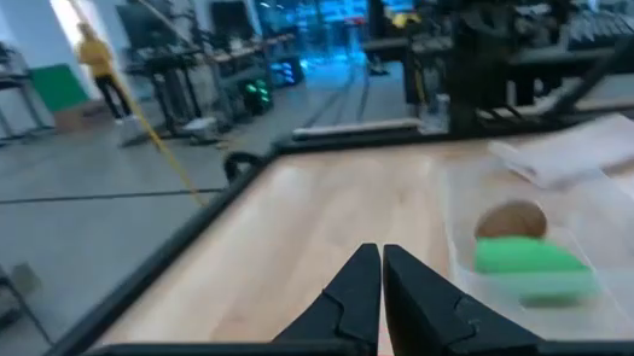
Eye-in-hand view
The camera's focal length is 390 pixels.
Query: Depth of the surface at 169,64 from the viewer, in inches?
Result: 163.2in.
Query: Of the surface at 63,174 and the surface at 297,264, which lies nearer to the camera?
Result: The surface at 297,264.
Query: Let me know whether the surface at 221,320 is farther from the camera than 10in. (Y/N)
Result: Y.
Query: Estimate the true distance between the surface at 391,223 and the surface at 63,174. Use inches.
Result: 185.6in.
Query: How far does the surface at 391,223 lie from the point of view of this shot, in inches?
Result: 18.5in.
